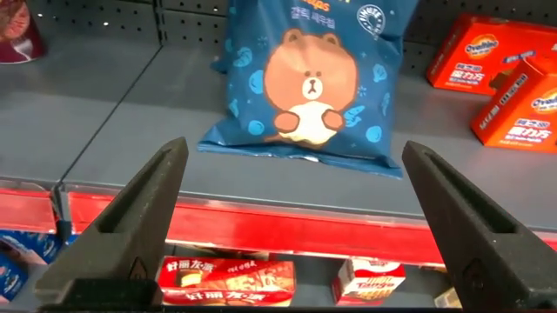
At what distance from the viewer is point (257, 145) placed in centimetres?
29.7

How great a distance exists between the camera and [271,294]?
1.718 feet

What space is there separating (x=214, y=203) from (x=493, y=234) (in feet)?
0.69

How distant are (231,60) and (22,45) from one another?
296mm

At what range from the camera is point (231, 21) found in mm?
337

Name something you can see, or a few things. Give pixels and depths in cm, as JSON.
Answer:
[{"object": "bear-printed blue bag", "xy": [304, 74], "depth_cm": 25.1}, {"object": "red shelf edge strip", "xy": [288, 227], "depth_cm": 26.6}]

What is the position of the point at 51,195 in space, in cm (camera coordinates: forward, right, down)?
(24.7, -19.6, 3.4)

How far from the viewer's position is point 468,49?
1.370 ft

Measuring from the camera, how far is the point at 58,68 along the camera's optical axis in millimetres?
371

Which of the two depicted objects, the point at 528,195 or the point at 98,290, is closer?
the point at 98,290

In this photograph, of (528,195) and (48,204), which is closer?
(48,204)

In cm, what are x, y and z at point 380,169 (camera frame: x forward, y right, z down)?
(31.1, 11.3, 1.5)

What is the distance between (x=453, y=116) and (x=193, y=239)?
39.0cm

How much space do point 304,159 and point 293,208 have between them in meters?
0.07

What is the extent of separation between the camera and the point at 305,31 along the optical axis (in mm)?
247

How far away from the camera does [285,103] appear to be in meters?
0.26

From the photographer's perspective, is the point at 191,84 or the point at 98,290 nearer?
the point at 98,290

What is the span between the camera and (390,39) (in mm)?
290
